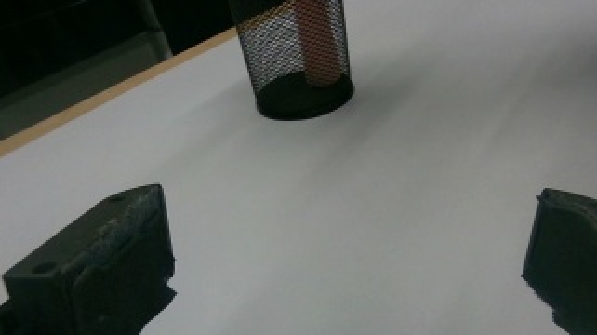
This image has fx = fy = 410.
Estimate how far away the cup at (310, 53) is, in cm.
31.0
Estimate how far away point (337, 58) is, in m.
0.310
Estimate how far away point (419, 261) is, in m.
0.190
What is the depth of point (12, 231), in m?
0.264
